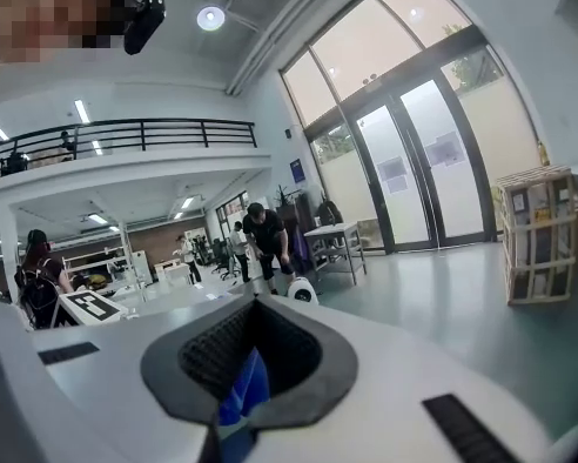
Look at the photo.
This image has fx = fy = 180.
[request] Find which of the point at (223,62) and the point at (147,61) lies farther from the camera.
[reply] the point at (223,62)
[request] How far away does the point at (140,129) sit from the point where this was shot?
[reply] That's 7.4 feet.
[request] Along the viewing direction, how far away is the point at (215,160)?
[reply] I'd estimate 10.1 feet.
[request] Can you see whether the point at (199,215) or the point at (281,49) is farther from the camera?
[reply] The point at (199,215) is farther.
[request] i need the depth for the point at (217,74)
[reply] I'd say 10.6 feet.
[request] Find the distance between the point at (223,62) and the point at (215,160).
[reply] About 10.1 feet.
